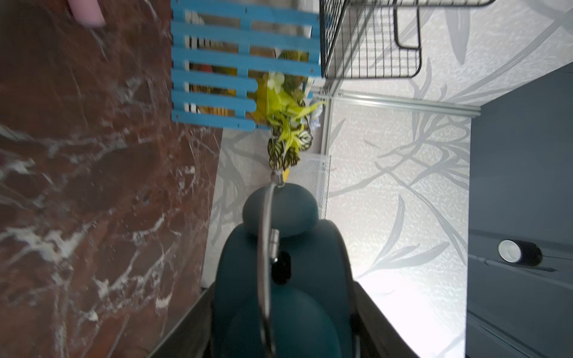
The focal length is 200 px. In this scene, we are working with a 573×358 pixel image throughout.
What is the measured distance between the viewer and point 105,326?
0.30m

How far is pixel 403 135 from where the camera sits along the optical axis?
2.559ft

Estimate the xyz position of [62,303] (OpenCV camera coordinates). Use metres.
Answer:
(-0.264, 0.139, 0.237)

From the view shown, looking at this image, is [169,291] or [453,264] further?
[453,264]

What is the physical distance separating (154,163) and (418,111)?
899 mm

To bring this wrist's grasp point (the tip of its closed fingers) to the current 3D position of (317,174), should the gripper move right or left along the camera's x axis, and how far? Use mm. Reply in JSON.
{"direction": "right", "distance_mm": 111}

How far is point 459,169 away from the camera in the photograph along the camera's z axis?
0.76 metres

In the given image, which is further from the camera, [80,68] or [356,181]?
[356,181]

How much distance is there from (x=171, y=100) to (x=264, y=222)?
1.394 feet

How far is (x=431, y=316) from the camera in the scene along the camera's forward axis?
0.72 m

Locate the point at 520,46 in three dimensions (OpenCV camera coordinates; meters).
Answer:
(0.575, -0.301, 0.490)

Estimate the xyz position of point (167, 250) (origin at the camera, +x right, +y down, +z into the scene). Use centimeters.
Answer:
(-26.2, 15.2, 44.7)

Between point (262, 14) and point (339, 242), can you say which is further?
point (262, 14)

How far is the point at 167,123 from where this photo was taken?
1.304 ft

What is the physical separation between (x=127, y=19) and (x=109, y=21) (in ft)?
0.11

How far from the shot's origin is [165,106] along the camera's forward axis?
0.39m

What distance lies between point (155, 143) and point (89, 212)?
0.494 ft

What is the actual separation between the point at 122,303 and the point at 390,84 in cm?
88.3

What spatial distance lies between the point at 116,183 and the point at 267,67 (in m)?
0.31

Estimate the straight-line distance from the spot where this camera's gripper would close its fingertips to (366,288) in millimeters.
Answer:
772

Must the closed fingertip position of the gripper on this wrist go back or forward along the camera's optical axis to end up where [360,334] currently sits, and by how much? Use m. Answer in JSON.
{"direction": "back", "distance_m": 0.025}

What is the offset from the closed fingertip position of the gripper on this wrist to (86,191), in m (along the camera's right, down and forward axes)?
(-0.249, -0.034, 0.157)

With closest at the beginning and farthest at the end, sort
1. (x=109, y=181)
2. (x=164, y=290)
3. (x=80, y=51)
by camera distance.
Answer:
1. (x=80, y=51)
2. (x=109, y=181)
3. (x=164, y=290)

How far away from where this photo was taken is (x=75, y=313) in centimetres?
25.5

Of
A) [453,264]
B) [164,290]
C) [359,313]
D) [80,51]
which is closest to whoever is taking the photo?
[359,313]

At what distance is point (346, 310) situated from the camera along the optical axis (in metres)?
0.07

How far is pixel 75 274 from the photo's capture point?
0.814 ft
